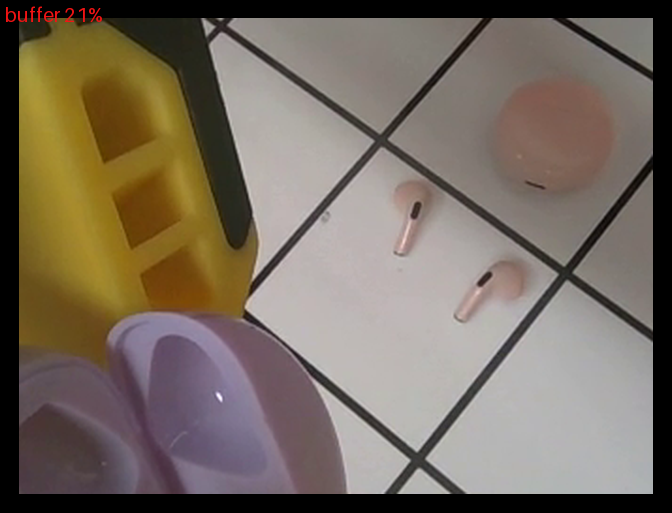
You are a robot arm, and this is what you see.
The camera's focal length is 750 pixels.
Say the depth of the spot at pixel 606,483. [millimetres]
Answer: 293
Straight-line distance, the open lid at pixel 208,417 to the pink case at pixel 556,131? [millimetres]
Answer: 266
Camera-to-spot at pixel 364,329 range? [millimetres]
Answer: 315
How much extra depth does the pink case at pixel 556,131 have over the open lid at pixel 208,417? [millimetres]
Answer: 233
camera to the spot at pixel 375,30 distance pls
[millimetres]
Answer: 358
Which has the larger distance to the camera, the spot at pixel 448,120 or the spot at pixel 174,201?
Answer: spot at pixel 448,120
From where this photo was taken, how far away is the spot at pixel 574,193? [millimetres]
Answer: 329
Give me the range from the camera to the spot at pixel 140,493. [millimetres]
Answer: 84
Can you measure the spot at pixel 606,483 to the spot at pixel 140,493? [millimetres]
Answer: 252
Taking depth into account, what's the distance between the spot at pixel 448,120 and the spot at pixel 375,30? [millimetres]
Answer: 59
